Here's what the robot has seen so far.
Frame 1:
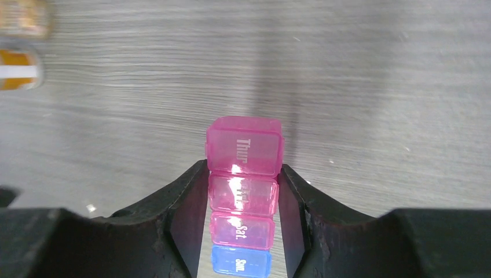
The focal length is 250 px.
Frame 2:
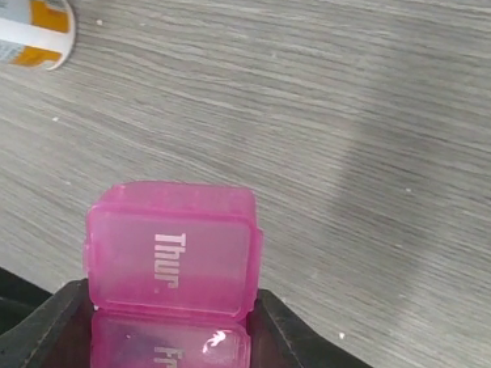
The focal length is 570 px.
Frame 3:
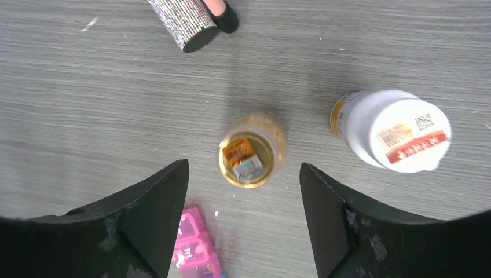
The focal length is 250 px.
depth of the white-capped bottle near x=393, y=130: 5.2 inches.
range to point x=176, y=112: 10.3 inches.
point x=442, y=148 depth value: 5.0 inches.
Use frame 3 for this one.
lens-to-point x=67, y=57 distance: 10.6 inches.
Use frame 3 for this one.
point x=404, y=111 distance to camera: 5.1 inches.
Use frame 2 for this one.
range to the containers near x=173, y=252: 4.9 inches.
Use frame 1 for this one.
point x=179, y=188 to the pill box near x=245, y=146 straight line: 1.6 inches.
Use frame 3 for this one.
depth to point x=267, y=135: 6.3 inches.
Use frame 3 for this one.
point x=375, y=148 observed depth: 5.4 inches.
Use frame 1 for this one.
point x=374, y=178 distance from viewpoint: 7.9 inches.
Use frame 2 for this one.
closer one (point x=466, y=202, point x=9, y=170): Point x=466, y=202.
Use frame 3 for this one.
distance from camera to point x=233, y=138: 6.2 inches.
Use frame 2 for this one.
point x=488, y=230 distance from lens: 9.9 inches.
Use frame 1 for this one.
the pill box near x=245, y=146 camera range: 5.0 inches.
